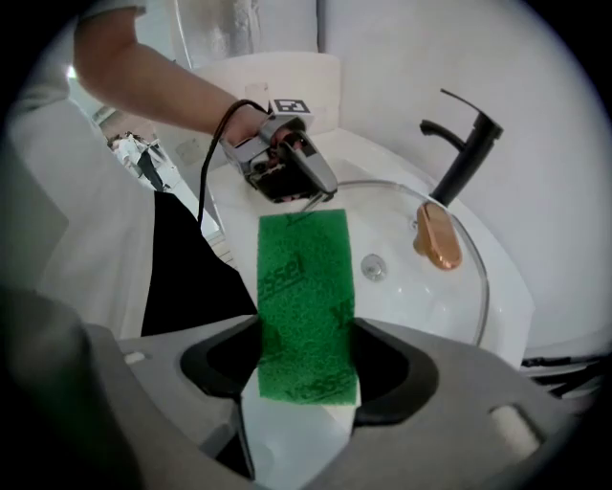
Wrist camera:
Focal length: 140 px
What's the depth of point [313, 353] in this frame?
8.3 centimeters or so.

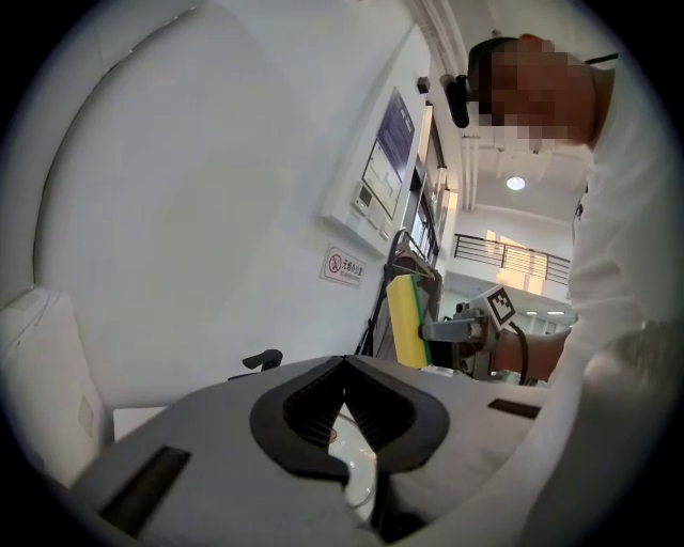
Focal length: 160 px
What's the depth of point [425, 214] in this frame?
225.0 centimeters or so.

